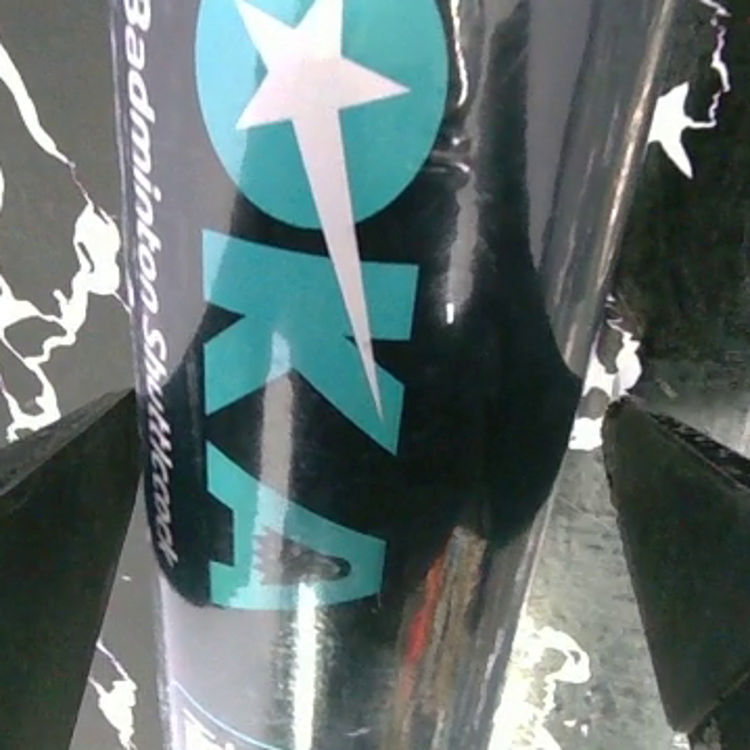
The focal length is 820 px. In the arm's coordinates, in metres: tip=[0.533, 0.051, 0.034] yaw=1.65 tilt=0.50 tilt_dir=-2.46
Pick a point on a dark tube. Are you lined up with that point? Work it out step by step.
Dark tube: at (393, 1)
Spot straight below the gripper: (370, 405)
Gap right in the picture ≈ 0.014 m
Gap up in the picture ≈ 0.074 m
Picture right, in the arm's axes = (cos(yaw), sin(yaw)) = (cos(1.65), sin(1.65)) = (-0.079, 0.997)
Picture up, in the arm's axes = (-sin(yaw), cos(yaw)) = (-0.997, -0.079)
Move = gap right · picture right + gap up · picture up = 0.014 · (-0.079, 0.997) + 0.074 · (-0.997, -0.079) = (-0.075, 0.008) m
Target = tip + move = (0.533, 0.051) + (-0.075, 0.008) = (0.458, 0.059) m
Length of the move = √((-0.075)² + 0.008²) = 0.075 m
Lined up (within 0.02 m)? 0.075 ≥ 0.02, so no
